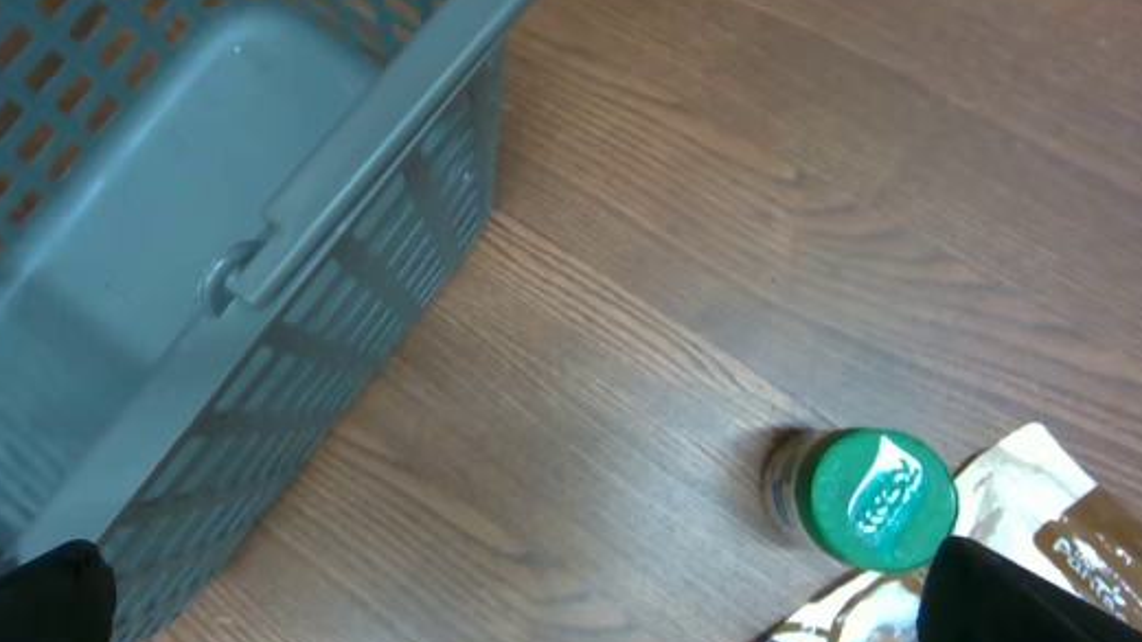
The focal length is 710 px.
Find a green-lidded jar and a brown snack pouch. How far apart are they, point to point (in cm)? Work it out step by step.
Green-lidded jar: at (875, 500), depth ≈ 32.1 cm
Brown snack pouch: at (1110, 559), depth ≈ 36.1 cm
Difference in the image plane ≈ 14.8 cm
Depth difference = 36.1 − 32.1 = 4.0 cm
Total distance = √(difference in the image plane² + depth difference²) = √(14.8² + 4.0²) = 15.3 cm
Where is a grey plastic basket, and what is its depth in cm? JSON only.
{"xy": [119, 220], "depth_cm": 43.7}
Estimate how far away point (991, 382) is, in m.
0.41
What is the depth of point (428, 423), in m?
0.43
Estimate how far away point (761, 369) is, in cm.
42.2
